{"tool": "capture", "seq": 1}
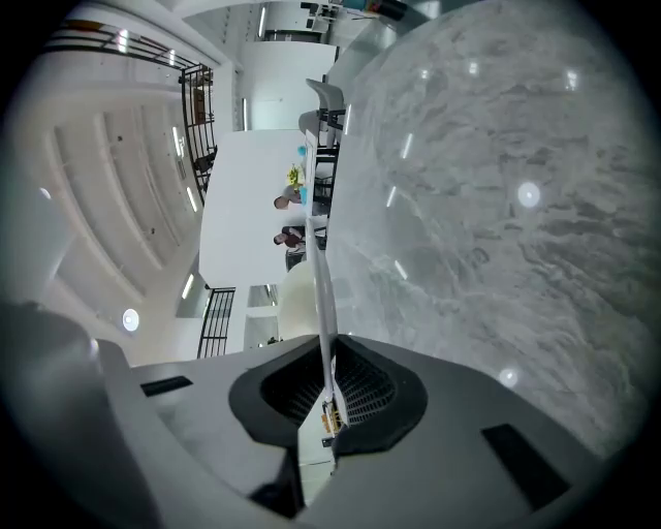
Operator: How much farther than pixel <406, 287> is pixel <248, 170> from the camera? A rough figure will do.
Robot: My estimate is 221 cm.
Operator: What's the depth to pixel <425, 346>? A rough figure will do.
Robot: 15 cm or so.
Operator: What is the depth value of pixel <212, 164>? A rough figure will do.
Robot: It's roughly 344 cm from the lens.
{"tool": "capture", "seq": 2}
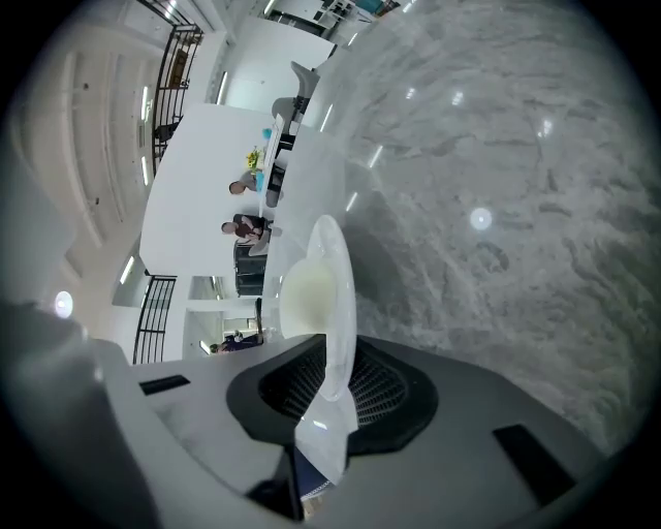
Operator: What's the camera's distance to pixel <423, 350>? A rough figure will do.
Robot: Its depth is about 7 cm.
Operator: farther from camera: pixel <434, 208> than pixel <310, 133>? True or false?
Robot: False.
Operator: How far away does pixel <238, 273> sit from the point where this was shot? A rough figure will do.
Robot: About 318 cm.
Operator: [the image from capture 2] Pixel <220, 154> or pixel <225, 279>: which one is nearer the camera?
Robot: Should be pixel <220, 154>.
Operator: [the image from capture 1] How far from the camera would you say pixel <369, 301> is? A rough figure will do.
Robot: It's roughly 29 cm from the lens.
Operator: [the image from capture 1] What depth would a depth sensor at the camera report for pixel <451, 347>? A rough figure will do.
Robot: Somewhere near 11 cm.
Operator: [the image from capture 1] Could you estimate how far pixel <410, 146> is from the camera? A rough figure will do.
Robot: 15 cm from the camera.
